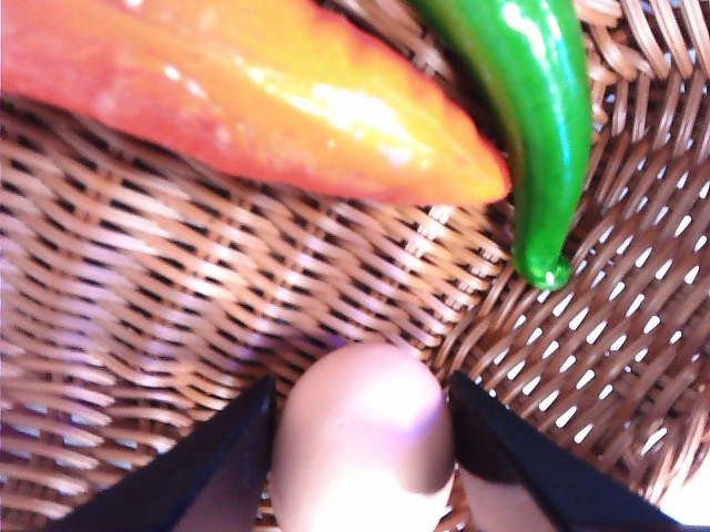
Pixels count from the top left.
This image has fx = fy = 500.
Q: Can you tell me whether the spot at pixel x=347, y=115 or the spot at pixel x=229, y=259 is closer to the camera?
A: The spot at pixel x=347, y=115.
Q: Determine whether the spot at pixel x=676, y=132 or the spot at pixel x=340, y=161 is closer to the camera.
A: The spot at pixel x=340, y=161.
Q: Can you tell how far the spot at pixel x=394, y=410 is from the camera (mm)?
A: 98 millimetres.
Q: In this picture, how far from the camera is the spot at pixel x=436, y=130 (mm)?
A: 89 millimetres.
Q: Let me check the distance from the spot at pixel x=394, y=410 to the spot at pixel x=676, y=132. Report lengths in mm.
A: 88 millimetres.
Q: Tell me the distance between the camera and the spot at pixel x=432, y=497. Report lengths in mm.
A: 97 millimetres.
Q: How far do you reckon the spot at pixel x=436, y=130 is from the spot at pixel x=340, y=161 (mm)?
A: 18 millimetres.
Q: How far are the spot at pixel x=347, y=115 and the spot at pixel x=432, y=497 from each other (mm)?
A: 72 millimetres.
